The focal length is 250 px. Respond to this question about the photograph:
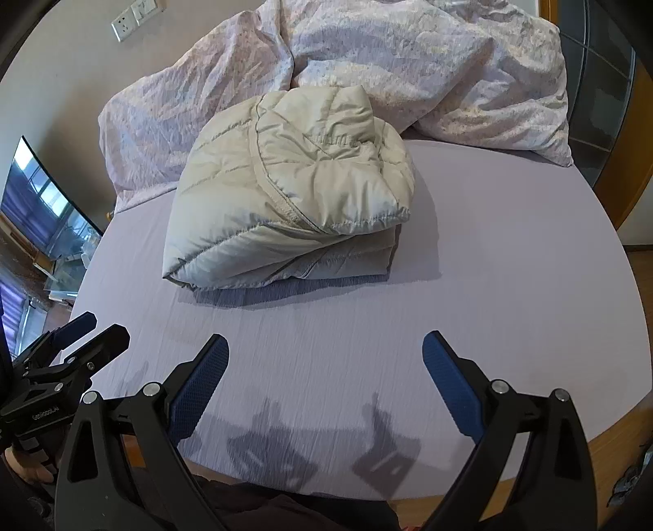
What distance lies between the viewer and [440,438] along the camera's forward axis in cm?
17.9

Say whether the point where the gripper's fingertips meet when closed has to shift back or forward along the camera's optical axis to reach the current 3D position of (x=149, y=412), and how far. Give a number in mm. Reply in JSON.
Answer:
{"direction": "back", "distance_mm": 75}

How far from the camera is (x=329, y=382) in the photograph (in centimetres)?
23.1

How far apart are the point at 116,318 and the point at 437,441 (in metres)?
0.499

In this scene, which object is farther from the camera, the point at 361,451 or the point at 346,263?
the point at 346,263

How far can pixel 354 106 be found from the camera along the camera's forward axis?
10.21 inches

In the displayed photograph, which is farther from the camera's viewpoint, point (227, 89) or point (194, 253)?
point (227, 89)

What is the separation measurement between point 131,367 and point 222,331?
18.2cm

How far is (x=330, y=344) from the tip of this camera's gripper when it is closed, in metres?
0.131

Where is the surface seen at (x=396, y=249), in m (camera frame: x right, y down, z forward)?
(0.086, -0.018, 0.297)

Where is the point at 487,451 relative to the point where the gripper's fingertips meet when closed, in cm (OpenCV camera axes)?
(4.1, 1.2, -8.8)

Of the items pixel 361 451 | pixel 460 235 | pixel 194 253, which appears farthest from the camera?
pixel 460 235

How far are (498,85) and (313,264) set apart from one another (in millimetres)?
446

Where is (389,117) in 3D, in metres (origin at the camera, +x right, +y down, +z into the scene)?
(0.109, -0.255, 0.375)

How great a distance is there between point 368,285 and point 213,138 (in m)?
0.289

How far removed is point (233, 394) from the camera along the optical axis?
9.32 inches

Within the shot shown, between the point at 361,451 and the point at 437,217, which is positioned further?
the point at 437,217

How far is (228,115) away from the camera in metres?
0.310

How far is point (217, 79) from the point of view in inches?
13.78

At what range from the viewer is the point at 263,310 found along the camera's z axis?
286mm

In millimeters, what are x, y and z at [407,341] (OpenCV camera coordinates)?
(82, 77, 238)

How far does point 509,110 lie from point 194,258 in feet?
1.808

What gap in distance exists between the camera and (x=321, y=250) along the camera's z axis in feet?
0.852

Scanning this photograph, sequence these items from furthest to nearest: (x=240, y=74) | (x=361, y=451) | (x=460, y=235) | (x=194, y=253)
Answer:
(x=240, y=74), (x=460, y=235), (x=194, y=253), (x=361, y=451)

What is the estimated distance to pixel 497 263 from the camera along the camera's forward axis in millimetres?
260

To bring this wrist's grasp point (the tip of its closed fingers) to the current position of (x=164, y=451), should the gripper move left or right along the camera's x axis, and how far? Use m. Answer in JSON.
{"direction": "left", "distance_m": 0.043}

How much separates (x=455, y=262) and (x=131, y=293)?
1.655 ft
